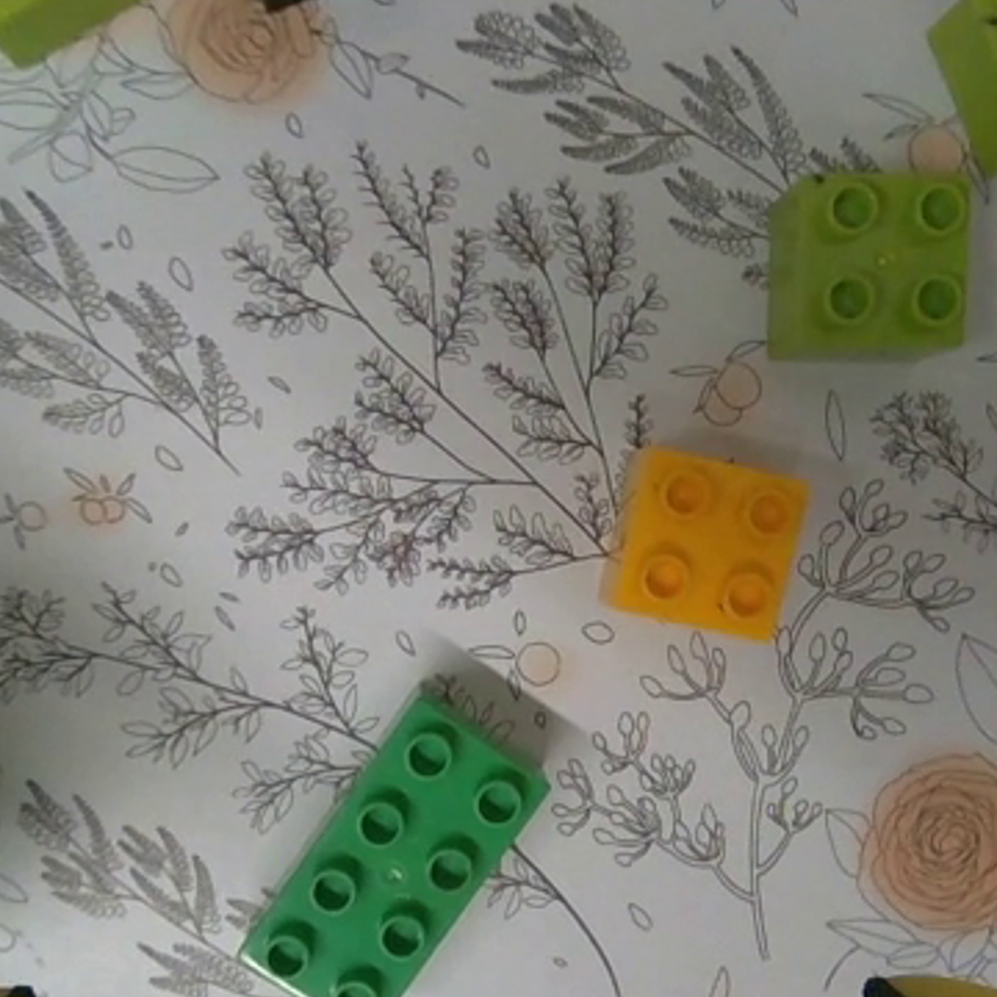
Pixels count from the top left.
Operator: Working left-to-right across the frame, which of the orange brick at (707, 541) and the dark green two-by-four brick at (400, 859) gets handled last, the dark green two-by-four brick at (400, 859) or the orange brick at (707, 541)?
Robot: The orange brick.
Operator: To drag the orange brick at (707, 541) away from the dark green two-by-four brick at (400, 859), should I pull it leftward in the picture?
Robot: No.
